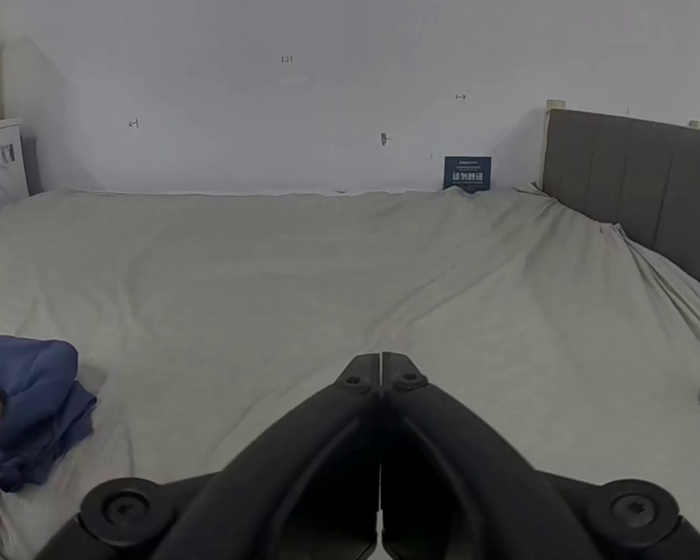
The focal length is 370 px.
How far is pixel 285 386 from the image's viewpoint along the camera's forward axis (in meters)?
0.446

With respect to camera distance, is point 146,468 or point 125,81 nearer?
point 146,468

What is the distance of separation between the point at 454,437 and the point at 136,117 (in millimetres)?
1568

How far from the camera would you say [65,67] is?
1.107 metres

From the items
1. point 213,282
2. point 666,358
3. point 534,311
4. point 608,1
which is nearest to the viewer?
point 666,358

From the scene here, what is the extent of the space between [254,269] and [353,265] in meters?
0.191

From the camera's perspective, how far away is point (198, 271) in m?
0.687

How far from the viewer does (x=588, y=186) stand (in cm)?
86.2

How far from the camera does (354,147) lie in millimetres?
1248

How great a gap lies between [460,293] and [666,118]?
147.7 centimetres

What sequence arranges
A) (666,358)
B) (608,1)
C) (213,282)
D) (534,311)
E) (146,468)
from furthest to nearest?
(608,1)
(213,282)
(534,311)
(666,358)
(146,468)

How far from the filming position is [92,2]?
38.46 inches

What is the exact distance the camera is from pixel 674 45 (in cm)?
95.2

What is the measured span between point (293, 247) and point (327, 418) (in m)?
0.723

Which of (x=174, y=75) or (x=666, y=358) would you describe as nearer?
(x=666, y=358)

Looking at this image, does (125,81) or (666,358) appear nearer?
(666,358)

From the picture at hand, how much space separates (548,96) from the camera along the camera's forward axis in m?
1.123

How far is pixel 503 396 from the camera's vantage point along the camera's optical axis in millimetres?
415

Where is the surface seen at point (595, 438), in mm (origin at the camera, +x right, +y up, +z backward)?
(260, -190, -330)

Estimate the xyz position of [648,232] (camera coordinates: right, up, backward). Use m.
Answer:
(0.643, 0.070, -0.627)

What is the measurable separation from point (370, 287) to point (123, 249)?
579 millimetres

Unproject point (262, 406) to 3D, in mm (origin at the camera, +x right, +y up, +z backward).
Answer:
(-102, -150, -416)

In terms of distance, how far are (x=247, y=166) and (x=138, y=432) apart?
3.637ft
